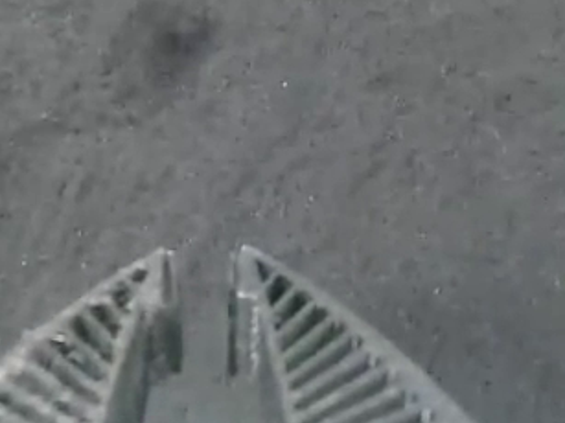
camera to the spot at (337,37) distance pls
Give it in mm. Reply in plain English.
The distance between the lens and the spot at (337,37) is 210mm.
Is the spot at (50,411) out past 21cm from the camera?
No
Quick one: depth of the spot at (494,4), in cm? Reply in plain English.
Looking through the camera, the spot at (494,4) is about 21.5cm away.
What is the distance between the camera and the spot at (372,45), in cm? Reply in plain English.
The spot at (372,45) appears at a camera distance of 20.9cm.
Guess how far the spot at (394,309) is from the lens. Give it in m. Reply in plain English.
In camera coordinates, the spot at (394,309) has a depth of 0.186m.
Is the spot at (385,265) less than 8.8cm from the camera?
No
